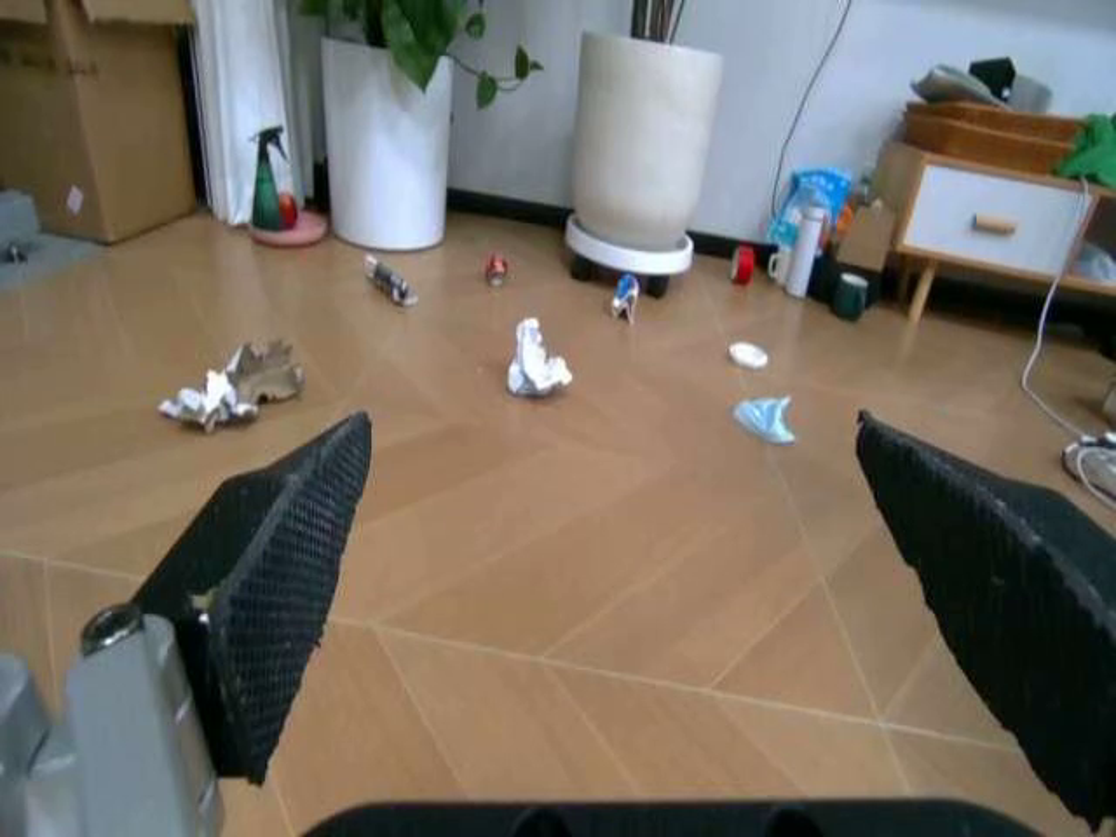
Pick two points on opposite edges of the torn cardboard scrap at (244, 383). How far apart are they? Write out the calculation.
Actual size ~ 20.3 cm
Edge pixels: (180, 419), (290, 358)
Size in pixels = sqrt((290 - 180)**2 + (419 - 358)**2) = 126 px
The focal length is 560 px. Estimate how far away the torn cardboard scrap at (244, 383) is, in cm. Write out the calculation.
Depth = focal length * actual size / size in pixels = 560 * 20.3 / 126 = 90.2 cm
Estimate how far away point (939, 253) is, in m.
1.740
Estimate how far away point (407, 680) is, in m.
0.615
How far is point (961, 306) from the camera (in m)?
2.075
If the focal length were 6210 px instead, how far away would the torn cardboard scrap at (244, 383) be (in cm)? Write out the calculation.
Depth = focal length * actual size / size in pixels = 6210 * 20.3 / 126 = 1000.5 cm
